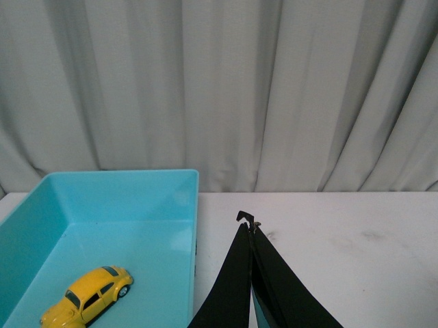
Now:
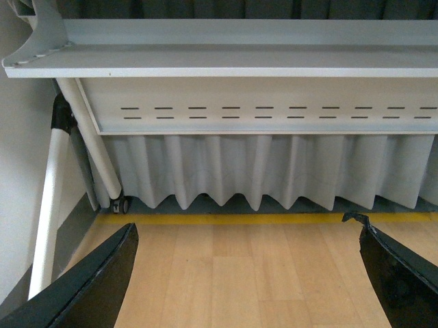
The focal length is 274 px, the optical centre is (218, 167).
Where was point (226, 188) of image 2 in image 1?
hidden
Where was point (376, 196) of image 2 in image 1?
hidden
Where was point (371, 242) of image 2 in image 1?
on the gripper
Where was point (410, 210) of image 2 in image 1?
hidden
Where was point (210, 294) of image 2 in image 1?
hidden
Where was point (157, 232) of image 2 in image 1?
hidden
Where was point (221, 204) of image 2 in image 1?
hidden
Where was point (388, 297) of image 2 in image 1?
on the gripper
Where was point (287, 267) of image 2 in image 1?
hidden
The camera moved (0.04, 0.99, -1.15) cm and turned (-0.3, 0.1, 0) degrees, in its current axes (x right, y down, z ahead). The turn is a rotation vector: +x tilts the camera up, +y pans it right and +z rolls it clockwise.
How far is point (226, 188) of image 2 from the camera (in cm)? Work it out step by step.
Match in image 1: hidden, so can't triangulate
Estimated depth ≈ 90.6 cm
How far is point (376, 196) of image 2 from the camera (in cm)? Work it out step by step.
Match in image 1: hidden, so can't triangulate
Estimated depth ≈ 101.2 cm
